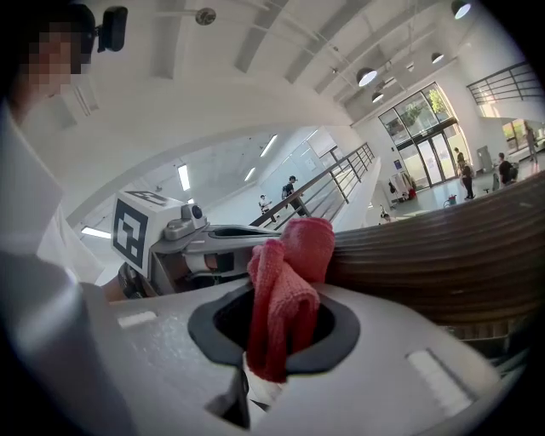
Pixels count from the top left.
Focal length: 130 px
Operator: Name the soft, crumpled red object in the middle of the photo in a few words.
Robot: a red cloth
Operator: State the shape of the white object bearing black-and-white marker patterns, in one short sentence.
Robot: It is shaped like a cube.
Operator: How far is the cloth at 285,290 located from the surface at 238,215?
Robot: 6.62 meters
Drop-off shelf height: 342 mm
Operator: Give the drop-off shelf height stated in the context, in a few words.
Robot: 342 mm
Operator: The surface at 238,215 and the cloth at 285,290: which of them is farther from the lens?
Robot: the surface at 238,215
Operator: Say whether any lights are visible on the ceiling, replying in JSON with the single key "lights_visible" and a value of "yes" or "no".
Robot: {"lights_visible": "yes"}
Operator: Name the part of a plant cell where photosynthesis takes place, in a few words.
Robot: the chloroplast
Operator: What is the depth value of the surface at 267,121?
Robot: 1.79 meters
